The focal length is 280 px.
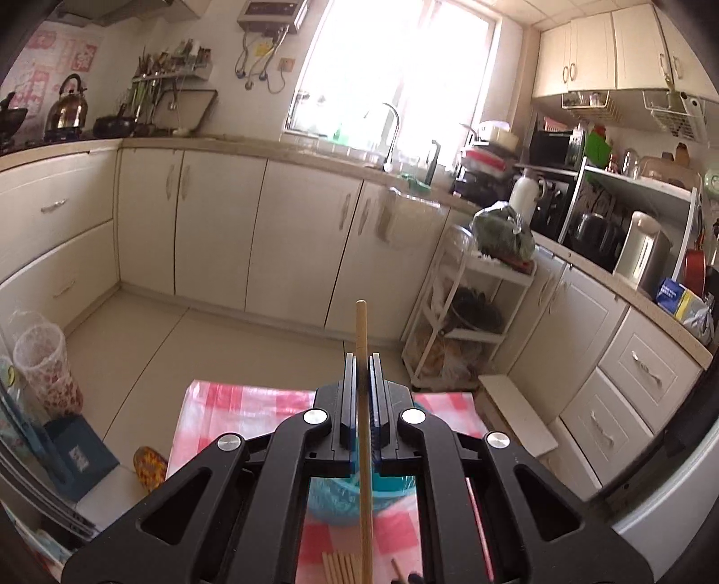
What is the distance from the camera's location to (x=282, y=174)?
3.089ft

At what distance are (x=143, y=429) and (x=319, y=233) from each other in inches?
37.79

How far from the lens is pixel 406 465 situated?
63 mm

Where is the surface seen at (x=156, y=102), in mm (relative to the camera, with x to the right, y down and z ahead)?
(-1152, -1086, 977)

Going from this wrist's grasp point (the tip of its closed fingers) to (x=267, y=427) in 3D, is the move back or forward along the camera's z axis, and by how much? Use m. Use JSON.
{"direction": "forward", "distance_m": 0.221}

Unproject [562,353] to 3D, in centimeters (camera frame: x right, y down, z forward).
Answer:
(72.4, 21.7, 76.8)

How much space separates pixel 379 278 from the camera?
3.816 feet

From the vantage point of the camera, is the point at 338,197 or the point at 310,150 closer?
the point at 338,197

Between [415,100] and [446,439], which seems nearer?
[446,439]

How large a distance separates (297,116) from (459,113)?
0.996m

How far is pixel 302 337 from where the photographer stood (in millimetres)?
1262

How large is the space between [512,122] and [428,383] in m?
1.582

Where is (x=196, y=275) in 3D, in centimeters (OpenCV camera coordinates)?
(-71.9, -7.6, 108.3)

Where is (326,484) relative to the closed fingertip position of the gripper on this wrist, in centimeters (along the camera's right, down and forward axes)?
(-2.5, 12.4, 5.7)

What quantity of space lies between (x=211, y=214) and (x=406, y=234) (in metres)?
0.771

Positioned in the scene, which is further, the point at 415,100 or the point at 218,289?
the point at 415,100

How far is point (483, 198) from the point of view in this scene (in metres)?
1.332

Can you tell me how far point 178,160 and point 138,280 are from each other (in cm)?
63.3

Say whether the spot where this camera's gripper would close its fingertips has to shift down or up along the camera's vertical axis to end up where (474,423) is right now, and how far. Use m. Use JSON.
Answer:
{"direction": "down", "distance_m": 0.220}

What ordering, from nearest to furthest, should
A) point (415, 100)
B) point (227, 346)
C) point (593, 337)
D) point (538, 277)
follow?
point (593, 337) → point (538, 277) → point (227, 346) → point (415, 100)

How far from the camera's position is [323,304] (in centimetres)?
120.3

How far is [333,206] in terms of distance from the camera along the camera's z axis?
1.016m

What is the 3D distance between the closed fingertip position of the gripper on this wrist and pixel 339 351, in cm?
115.1

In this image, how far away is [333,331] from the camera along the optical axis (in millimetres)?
1277

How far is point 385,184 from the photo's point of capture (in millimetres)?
991

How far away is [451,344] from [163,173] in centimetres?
139.3

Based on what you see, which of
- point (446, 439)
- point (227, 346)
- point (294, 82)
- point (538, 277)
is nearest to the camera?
point (446, 439)
